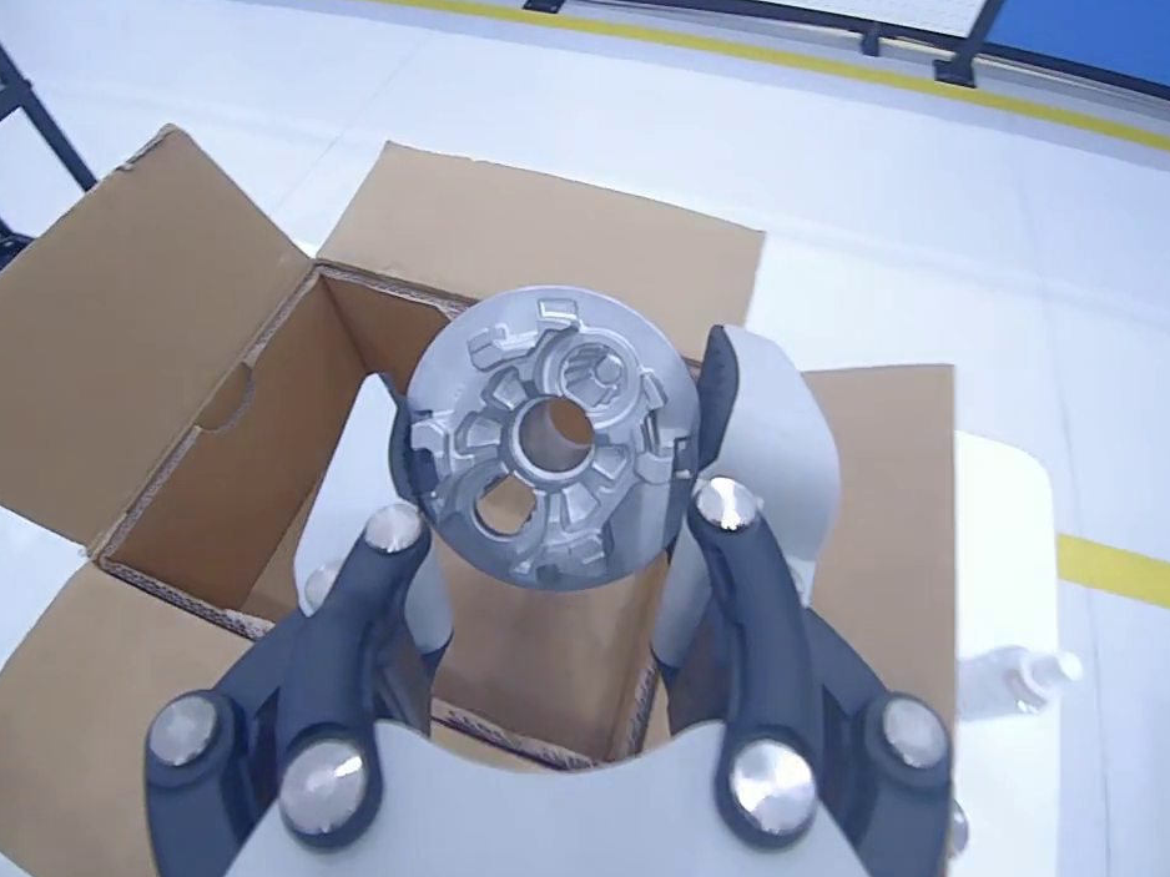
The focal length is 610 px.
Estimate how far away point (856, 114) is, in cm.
193.9
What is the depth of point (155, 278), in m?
0.370
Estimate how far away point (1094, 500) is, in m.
1.183
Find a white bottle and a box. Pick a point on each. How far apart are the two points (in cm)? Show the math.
White bottle: pixel (1008, 680), depth ≈ 33.9 cm
Box: pixel (154, 383), depth ≈ 36.3 cm
Gap across the image ≈ 53.5 cm
Depth gap = 36.3 − 33.9 = 2.4 cm
Total distance = √(gap across the image² + depth gap²) = √(53.5² + 2.4²) = 53.6 cm
